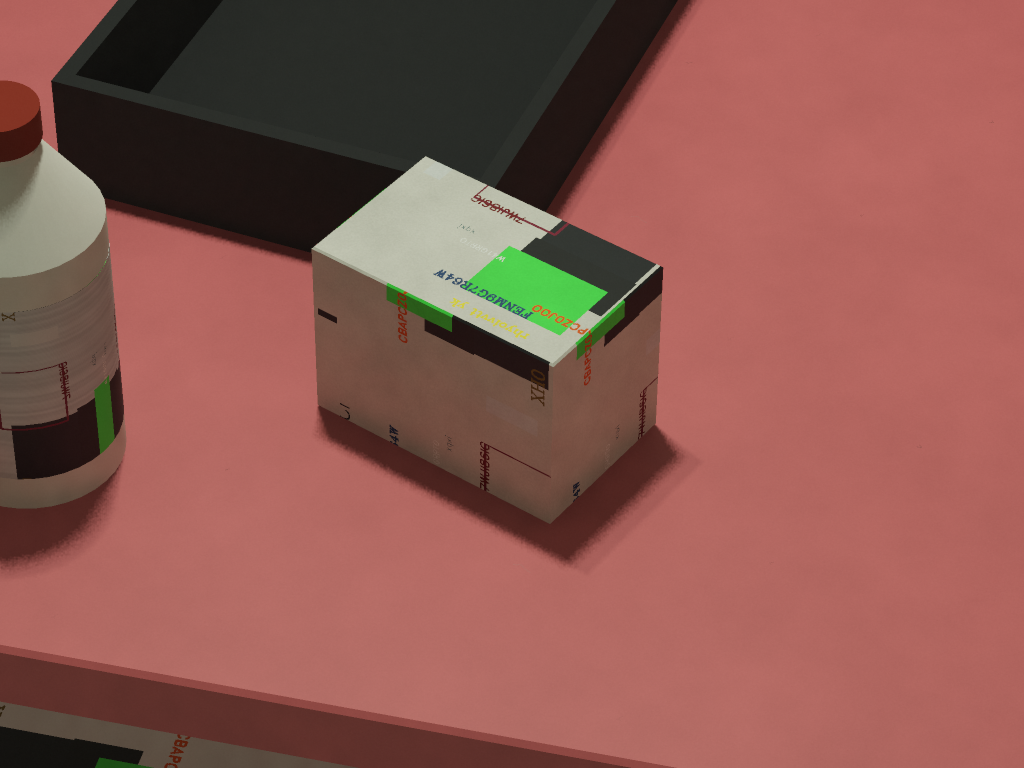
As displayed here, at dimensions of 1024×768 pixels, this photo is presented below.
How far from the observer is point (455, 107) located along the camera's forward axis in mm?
1480

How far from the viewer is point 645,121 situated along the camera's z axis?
147.9 cm

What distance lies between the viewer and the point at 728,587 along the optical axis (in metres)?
1.27

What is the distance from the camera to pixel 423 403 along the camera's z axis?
1.30 metres

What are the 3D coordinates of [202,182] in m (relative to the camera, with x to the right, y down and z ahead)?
(-0.124, -0.081, 1.411)

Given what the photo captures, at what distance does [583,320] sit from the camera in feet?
4.14

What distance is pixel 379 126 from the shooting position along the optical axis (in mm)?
1470

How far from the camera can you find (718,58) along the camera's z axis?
151.2 centimetres

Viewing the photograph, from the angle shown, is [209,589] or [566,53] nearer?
[209,589]

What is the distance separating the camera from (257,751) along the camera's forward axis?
2334 millimetres

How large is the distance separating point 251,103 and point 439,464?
236 millimetres

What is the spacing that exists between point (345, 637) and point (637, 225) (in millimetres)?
258

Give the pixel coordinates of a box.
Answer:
(487, 337)

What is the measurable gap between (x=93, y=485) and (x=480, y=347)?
159 mm

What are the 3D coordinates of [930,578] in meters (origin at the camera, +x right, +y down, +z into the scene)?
(0.152, 0.071, 1.277)

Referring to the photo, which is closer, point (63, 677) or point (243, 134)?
point (63, 677)

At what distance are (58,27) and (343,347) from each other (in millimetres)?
288

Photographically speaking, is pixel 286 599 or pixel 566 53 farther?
pixel 566 53
